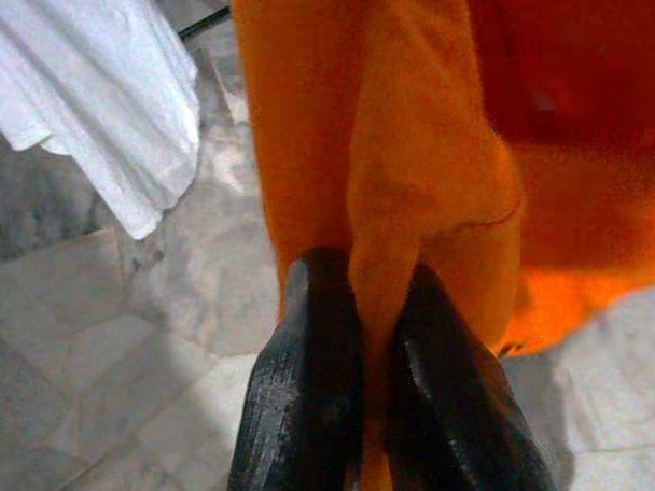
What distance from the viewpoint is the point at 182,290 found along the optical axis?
0.798 metres

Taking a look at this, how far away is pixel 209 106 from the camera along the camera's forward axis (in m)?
1.006

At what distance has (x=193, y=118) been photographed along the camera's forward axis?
0.865 m

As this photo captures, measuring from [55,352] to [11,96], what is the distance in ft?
1.552

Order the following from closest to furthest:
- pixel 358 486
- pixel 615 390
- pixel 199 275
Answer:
pixel 358 486, pixel 615 390, pixel 199 275

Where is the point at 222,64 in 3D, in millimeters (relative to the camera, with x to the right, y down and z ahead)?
(-259, -447, 1074)

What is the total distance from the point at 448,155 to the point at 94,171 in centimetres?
66.0

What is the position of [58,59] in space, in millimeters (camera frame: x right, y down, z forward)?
(-334, -231, 543)

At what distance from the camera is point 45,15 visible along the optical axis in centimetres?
53.1

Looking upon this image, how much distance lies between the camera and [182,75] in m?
0.829

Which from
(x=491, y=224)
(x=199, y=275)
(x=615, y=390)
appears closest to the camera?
(x=491, y=224)

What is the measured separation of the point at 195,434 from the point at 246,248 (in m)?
0.328

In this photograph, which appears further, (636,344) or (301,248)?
(636,344)

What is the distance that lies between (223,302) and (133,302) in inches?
6.78

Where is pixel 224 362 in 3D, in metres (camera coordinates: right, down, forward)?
(-0.172, 0.195, 0.731)

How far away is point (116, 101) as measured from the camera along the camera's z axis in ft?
2.113

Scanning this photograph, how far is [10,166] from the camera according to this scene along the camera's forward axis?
96.4cm

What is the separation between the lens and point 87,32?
0.603 m

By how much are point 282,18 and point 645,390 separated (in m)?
0.818

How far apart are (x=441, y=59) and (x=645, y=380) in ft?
2.656

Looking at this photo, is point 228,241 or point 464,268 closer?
point 464,268

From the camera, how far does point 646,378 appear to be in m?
0.675

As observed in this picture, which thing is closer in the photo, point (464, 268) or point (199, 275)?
point (464, 268)
